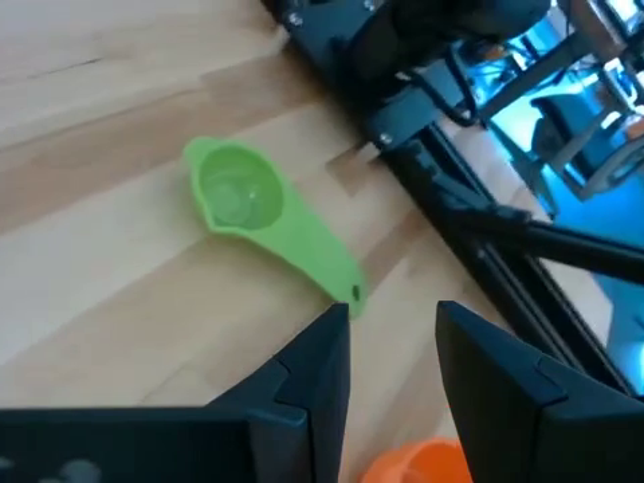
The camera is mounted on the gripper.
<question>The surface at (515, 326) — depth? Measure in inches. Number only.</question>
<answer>13.7</answer>
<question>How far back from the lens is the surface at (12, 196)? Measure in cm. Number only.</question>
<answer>19.4</answer>
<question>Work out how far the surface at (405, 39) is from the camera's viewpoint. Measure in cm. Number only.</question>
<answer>29.5</answer>
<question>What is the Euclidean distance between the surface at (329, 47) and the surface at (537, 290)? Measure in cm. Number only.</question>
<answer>26.0</answer>
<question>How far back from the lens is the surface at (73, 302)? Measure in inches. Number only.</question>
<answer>7.4</answer>
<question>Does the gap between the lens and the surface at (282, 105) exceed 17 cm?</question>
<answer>Yes</answer>
